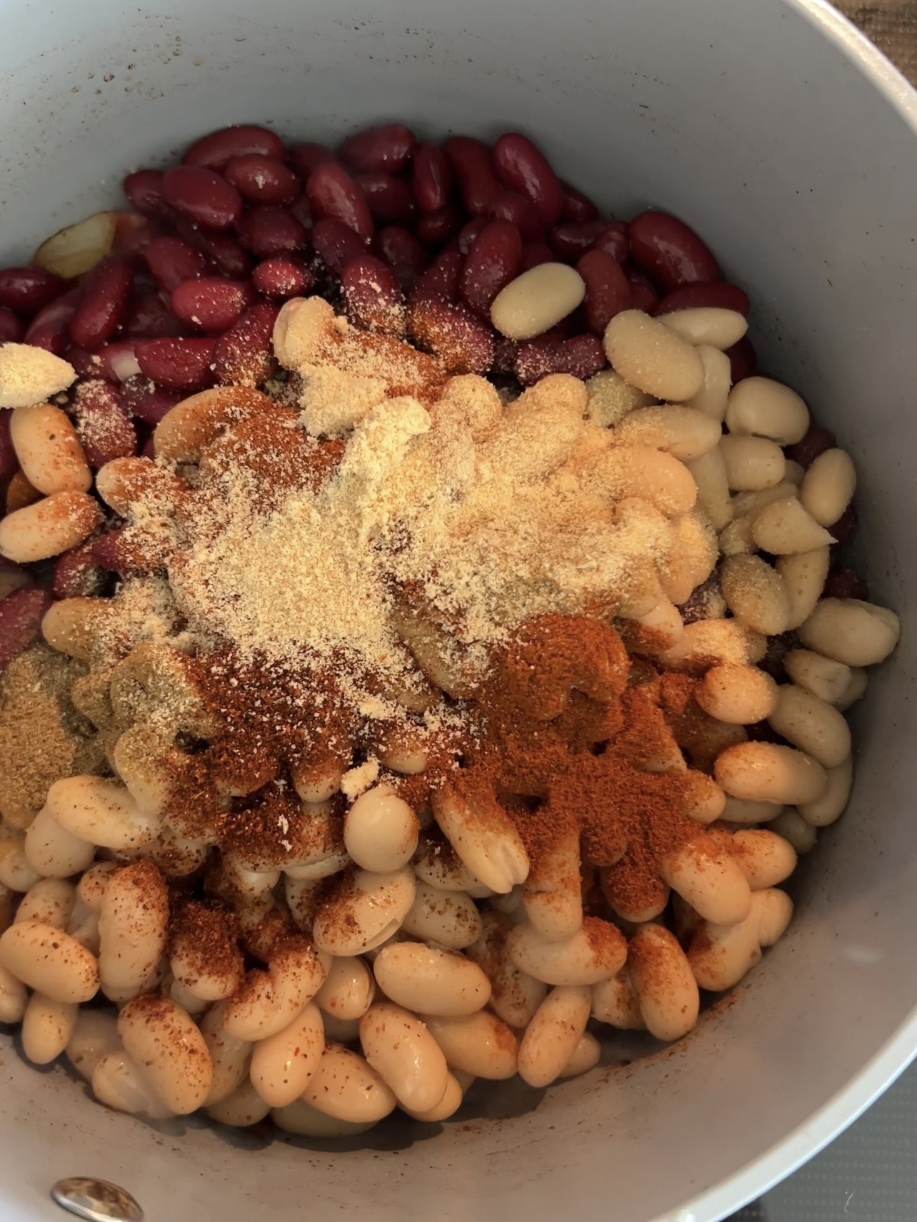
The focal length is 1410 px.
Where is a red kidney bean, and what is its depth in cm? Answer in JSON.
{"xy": [233, 145], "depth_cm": 21.2}
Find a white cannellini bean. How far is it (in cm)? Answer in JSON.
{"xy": [133, 926], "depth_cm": 18.4}
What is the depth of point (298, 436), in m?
0.198
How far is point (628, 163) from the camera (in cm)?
21.5
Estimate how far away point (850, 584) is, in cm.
21.0
